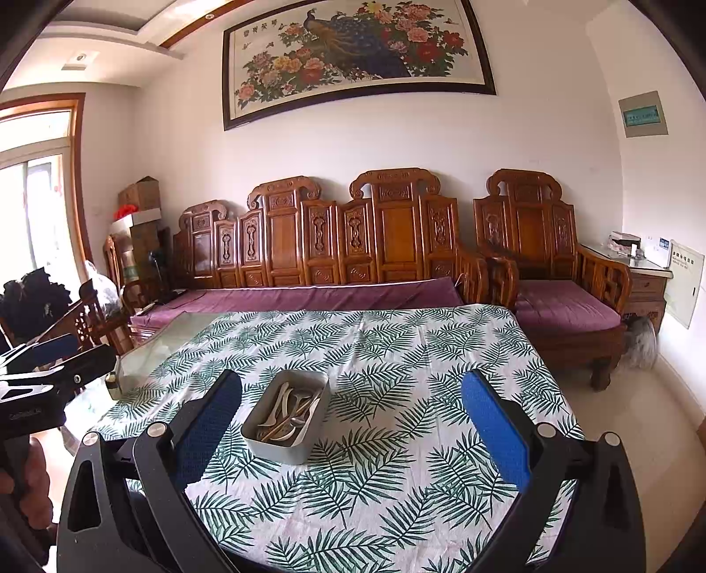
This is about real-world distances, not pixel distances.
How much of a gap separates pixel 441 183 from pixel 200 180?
1.71m

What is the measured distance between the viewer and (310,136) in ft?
4.80

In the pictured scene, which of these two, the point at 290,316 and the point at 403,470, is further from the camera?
the point at 290,316

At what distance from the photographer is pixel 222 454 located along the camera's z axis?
0.41m

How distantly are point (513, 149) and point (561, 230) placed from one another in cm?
56.5

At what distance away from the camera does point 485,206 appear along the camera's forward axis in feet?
4.45

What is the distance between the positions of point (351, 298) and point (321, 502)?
1079mm

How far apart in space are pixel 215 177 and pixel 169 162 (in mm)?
595

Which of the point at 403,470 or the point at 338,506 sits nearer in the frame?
the point at 338,506

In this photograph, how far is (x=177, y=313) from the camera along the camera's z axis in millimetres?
1405

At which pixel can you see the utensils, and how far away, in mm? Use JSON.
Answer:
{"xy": [289, 412], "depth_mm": 495}

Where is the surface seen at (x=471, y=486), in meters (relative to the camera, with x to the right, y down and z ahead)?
(0.183, 0.288, 0.312)

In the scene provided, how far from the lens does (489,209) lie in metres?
1.35

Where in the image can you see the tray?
(287, 441)

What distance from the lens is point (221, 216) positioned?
1724 mm

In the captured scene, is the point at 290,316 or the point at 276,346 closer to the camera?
the point at 276,346

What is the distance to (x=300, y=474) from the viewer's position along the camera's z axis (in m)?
0.38

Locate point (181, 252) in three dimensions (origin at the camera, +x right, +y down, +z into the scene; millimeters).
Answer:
(-1361, -359, 1851)

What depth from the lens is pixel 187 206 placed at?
1.79 m
